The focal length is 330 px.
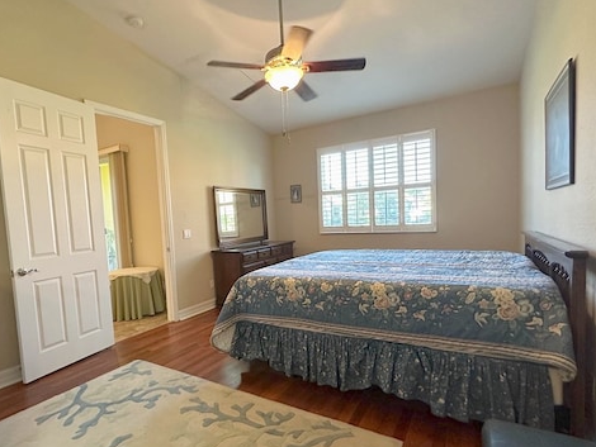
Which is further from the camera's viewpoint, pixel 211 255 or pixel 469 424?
pixel 211 255

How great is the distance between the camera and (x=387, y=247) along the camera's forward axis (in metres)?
5.03

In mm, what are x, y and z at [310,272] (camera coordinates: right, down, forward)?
(71, 378, 2473)

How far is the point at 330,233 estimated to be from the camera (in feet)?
17.7

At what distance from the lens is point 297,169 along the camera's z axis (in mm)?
5577

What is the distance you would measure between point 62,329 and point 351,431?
94.2 inches

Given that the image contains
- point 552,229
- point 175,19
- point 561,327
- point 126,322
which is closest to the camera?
point 561,327

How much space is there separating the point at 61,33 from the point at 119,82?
0.60 metres

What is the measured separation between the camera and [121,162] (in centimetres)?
435

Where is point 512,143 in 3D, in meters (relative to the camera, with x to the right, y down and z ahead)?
(2.54, -0.94, 4.39)

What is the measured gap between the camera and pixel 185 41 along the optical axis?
3311 millimetres

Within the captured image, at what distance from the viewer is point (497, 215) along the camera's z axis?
14.7ft

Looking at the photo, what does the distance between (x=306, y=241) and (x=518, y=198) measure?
2863 millimetres

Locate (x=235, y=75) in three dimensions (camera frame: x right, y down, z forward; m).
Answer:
(-0.77, -1.73, 3.91)

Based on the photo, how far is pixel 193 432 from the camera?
5.63 ft

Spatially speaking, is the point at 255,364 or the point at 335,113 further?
the point at 335,113

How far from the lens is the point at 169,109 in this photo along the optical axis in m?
3.78

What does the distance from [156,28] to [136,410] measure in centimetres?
330

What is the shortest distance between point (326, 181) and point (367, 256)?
2.37m

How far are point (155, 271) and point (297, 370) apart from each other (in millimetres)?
2667

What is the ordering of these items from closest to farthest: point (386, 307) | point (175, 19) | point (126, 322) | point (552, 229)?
point (386, 307) < point (552, 229) < point (175, 19) < point (126, 322)

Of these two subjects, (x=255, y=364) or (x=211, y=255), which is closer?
(x=255, y=364)

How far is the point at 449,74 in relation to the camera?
13.2ft
